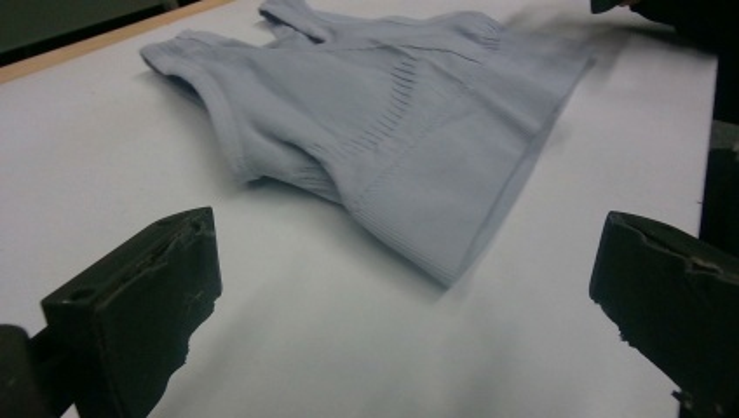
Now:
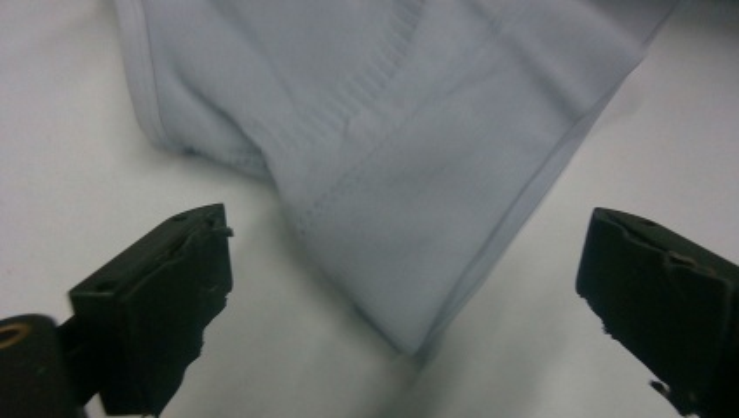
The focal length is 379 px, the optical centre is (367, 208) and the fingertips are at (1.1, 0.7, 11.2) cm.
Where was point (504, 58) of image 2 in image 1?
[473, 104]
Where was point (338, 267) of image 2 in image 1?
[387, 226]
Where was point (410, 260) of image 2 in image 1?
[437, 224]
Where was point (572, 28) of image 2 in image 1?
[513, 83]
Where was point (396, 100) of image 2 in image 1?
[407, 130]
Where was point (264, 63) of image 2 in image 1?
[312, 116]
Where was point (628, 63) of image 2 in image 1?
[555, 100]
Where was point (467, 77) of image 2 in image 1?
[451, 116]
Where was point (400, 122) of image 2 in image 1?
[412, 143]
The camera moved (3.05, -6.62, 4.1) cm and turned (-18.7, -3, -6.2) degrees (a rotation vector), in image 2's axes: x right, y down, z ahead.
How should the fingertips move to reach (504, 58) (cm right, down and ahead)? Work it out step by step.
Match in image 1: (473, 104)
Lens distortion: small
Corrected for the turn = (473, 104) rotated by (18.7, 3, 6.2) degrees = (534, -35)
Disparity in y = -35 - 58 = -93 px
Pixels from centre = -35 - 208 = -243 px
Depth = (focal length * move down - pixels from centre * move ahead) / disparity = (379 * (-6.62) - (-243) * 4.1) / (-93) = (-2508.98 - (-996.3)) / (-93) = -1512.68 / (-93) = 16.3 cm
Right of the camera = (x - centre x) * depth / focal length = (504 - 367) * 16.3 / 379 = 5.9 cm
Down from the camera = (y - centre y) * depth / focal length = (58 - 208) * 16.3 / 379 = -6.5 cm
From the fingertips = (right, down, depth) - fingertips = (5.9, -6.5, 16.3) - (1.1, 0.7, 11.2) = (4.8, -7.2, 5.1) cm
Between the fingers? no
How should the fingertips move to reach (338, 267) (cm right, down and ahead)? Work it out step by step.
Match in image 1: (387, 226)
Lens distortion: small
Corrected for the turn = (387, 226) rotated by (18.7, 3, 6.2) degrees = (413, 103)
Disparity in y = 103 - 267 = -164 px
Pixels from centre = 103 - 208 = -105 px
Depth = (focal length * move down - pixels from centre * move ahead) / disparity = (379 * (-6.62) - (-105) * 4.1) / (-164) = (-2508.98 - (-430.5)) / (-164) = -2078.48 / (-164) = 12.7 cm
Right of the camera = (x - centre x) * depth / focal length = (338 - 367) * 12.7 / 379 = -1.0 cm
Down from the camera = (y - centre y) * depth / focal length = (267 - 208) * 12.7 / 379 = 2.0 cm
From the fingertips = (right, down, depth) - fingertips = (-1.0, 2.0, 12.7) - (1.1, 0.7, 11.2) = (-2.1, 1.3, 1.5) cm
Between the fingers? maybe
